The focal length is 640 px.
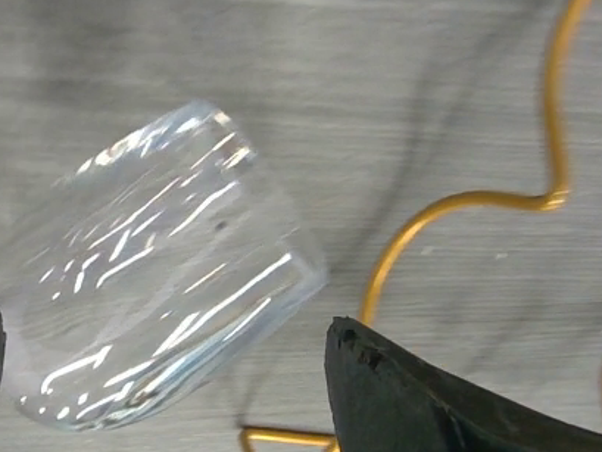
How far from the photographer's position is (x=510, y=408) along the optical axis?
0.314ft

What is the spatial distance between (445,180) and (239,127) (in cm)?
8.1

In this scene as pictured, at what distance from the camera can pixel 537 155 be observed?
0.241 m

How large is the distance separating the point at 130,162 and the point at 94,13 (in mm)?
47

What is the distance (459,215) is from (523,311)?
76 mm

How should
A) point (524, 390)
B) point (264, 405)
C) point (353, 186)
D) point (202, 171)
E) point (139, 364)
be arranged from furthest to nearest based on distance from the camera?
point (524, 390), point (264, 405), point (139, 364), point (353, 186), point (202, 171)

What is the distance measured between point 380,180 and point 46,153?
0.111 metres

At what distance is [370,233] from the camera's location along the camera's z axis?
0.786 feet

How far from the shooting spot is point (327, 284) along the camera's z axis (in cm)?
25.0

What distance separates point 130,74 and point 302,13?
5.0 cm

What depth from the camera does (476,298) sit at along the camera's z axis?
0.929 ft

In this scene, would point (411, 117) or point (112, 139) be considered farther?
point (411, 117)

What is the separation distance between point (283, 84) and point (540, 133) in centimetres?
9.6

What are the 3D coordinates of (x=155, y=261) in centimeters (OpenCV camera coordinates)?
(-5.1, 1.2, 21.7)

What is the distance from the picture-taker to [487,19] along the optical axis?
7.85 inches

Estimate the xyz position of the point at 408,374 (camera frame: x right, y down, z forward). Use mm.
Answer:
(17, 24, 107)

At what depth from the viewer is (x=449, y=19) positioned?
195 millimetres

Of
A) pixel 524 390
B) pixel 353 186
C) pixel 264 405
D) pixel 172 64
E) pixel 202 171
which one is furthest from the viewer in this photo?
pixel 524 390

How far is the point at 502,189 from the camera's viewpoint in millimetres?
246

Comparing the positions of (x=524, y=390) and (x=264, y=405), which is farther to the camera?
(x=524, y=390)

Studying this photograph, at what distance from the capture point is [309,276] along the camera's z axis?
0.243m

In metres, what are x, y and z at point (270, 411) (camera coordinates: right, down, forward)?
(-0.015, 0.086, 0.293)
